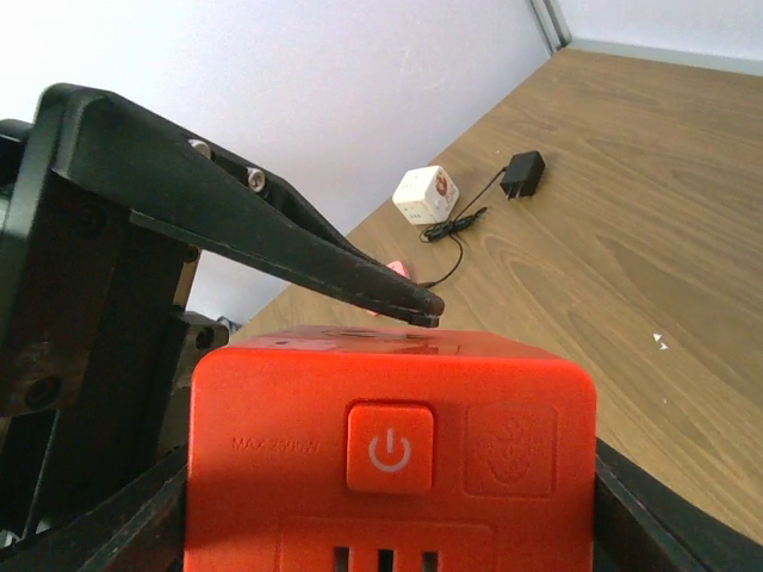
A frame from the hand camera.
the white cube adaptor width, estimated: 0.075 m
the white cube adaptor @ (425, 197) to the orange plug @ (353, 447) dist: 0.529 m
